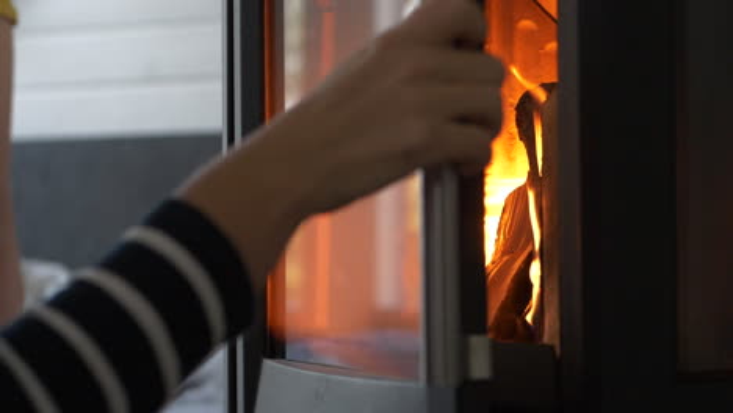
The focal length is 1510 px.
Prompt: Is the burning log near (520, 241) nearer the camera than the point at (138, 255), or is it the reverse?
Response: point at (138, 255)

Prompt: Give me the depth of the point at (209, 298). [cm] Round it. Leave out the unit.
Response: 84

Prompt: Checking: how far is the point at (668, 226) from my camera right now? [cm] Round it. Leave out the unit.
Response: 112

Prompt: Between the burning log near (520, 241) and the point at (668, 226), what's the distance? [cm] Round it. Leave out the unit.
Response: 16

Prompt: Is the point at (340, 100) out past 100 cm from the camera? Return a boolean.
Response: False

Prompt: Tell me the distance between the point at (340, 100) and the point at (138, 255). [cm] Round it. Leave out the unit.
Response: 15

